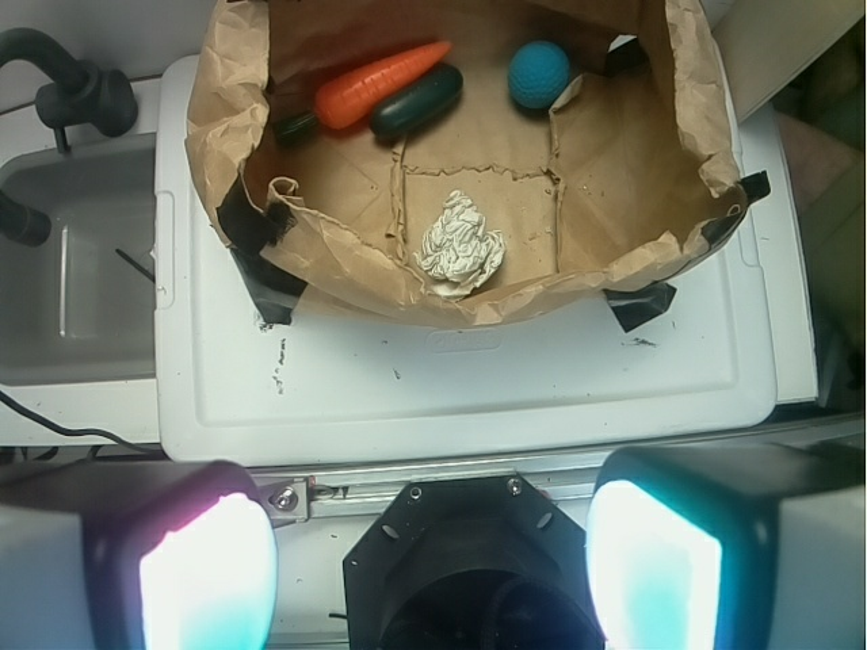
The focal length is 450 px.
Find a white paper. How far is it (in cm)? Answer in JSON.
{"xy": [462, 245], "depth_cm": 26.2}
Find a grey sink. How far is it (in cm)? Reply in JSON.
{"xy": [73, 271], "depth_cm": 36.1}
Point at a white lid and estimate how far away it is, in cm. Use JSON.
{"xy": [474, 381], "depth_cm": 28.6}
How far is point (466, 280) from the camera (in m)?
0.26
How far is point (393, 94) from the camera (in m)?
0.28
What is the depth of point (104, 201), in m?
0.36
